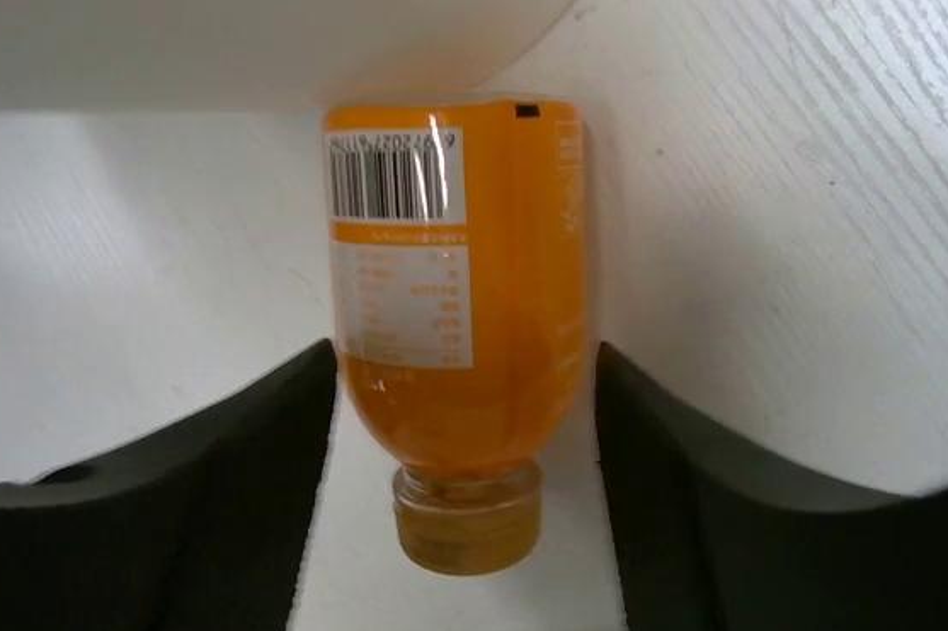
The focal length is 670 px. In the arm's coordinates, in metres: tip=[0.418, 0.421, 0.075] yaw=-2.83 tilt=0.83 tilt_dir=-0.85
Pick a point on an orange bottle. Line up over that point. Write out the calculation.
Orange bottle: at (460, 288)
Spot straight below the gripper: (464, 354)
Offset right in the picture ≈ 0.007 m
Offset up in the picture ≈ 0.018 m
Picture right, in the arm's axes = (cos(yaw), sin(yaw)) = (cos(-2.83), sin(-2.83)) = (-0.952, -0.307)
Picture up, in the arm's axes = (-sin(yaw), cos(yaw)) = (0.307, -0.952)
Move = offset right × picture right + offset up × picture up = 0.007 × (-0.952, -0.307) + 0.018 × (0.307, -0.952) = (-0.001, -0.019) m
Target = tip + move = (0.418, 0.421) + (-0.001, -0.019) = (0.417, 0.402) m
Length of the move = √((-0.001)² + (-0.019)²) = 0.019 m
Lined up before the move (within 0.02 m)? 0.019 < 0.02, so yes
